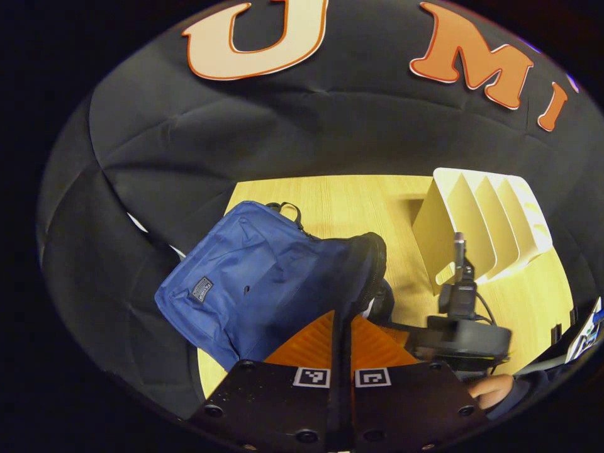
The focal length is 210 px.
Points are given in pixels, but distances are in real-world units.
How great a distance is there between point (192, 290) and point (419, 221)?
480 millimetres

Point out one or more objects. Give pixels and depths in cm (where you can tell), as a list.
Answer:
- cream bookshelf [487, 220]
- tabletop [368, 201]: 52.7 cm
- schoolbag [261, 277]

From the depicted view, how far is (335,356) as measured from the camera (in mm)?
79

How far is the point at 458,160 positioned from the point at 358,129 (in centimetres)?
34.9

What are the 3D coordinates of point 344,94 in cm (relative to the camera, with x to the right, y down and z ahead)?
(7.3, -31.5, 32.9)

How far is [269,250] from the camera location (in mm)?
351

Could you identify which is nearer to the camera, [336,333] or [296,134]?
[336,333]

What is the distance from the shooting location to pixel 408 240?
438 mm

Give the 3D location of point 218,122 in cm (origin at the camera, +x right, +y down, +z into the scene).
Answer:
(-21.2, -27.8, 39.1)

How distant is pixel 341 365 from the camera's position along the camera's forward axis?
72 millimetres

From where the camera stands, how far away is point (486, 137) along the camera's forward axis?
1.109ft

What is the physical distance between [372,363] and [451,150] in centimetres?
62.4

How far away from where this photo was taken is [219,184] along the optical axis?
0.599 metres

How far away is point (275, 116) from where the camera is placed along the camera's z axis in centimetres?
39.3

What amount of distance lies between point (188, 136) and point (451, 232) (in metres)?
0.631

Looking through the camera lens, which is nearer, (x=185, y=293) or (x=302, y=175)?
(x=185, y=293)

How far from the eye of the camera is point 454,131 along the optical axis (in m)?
0.360

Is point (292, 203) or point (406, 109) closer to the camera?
point (406, 109)
